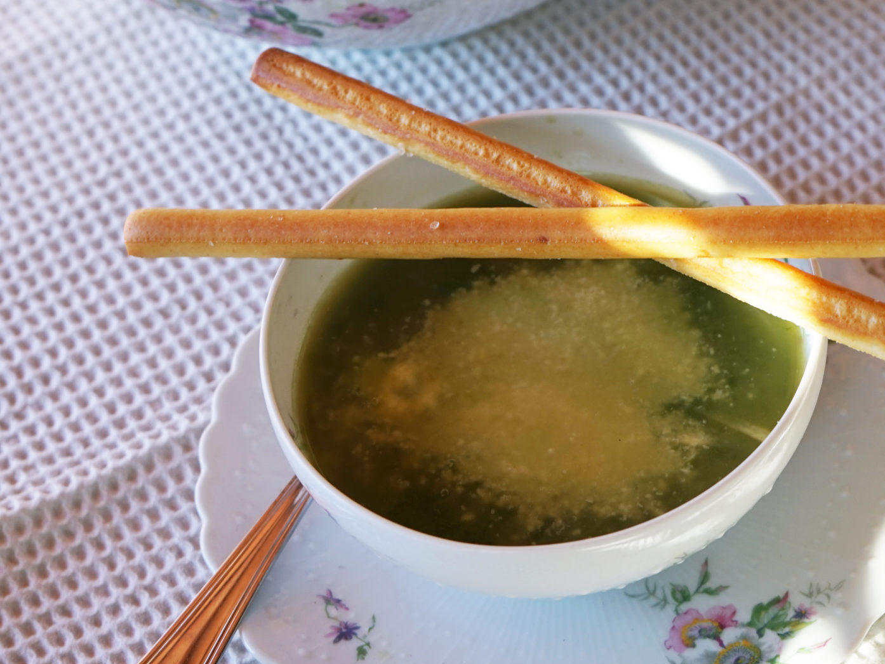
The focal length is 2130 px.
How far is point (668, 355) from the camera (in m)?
0.519
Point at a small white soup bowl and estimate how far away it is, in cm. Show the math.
Location: (567, 558)
Endpoints: (484, 593), (602, 110)
Size in pixels = √((602 - 484)² + (593 - 110)²) = 497 px
Real size ≈ 11.6 cm
Distance from the camera = focal length · real size / size in pixels = 2130 · 11.6 / 497 = 49.7 cm
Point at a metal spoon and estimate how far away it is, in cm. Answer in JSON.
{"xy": [187, 649], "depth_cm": 51.5}
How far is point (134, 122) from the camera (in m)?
0.646
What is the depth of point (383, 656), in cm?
50.6
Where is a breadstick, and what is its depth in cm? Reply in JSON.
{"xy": [565, 233], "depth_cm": 48.7}
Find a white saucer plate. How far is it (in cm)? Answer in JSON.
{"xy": [606, 640], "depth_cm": 50.2}
